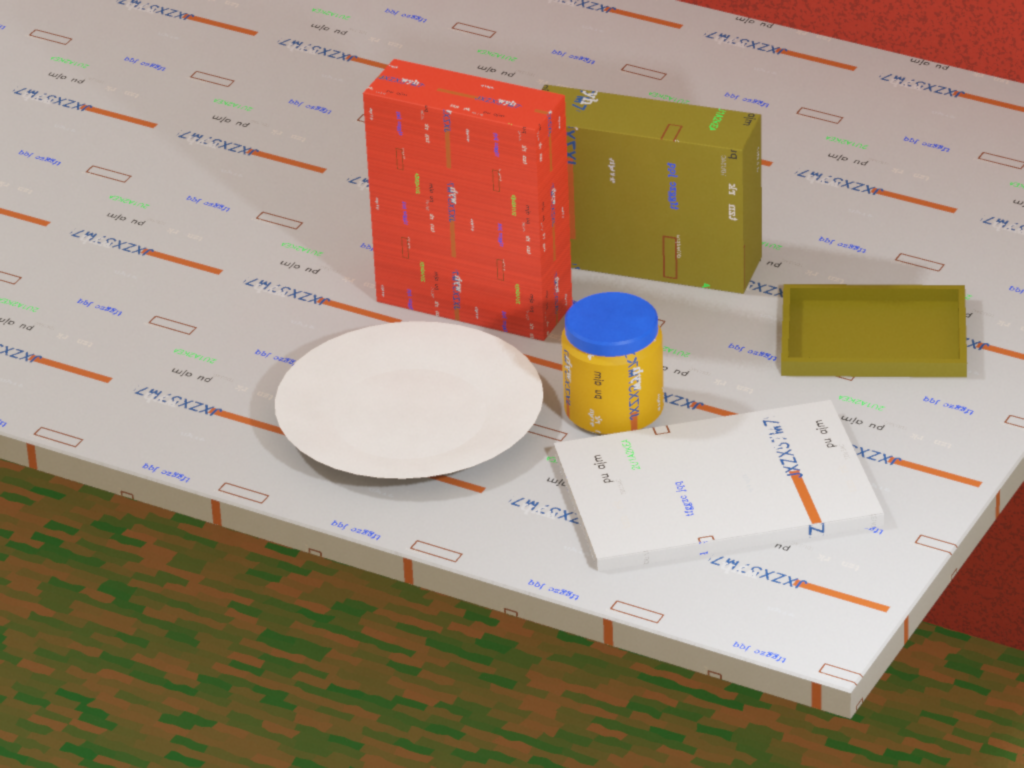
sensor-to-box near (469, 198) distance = 12.6 ft
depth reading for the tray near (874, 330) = 12.8 ft
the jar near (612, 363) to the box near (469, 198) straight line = 0.7 ft
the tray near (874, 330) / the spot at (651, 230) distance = 0.7 ft
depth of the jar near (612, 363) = 12.3 ft
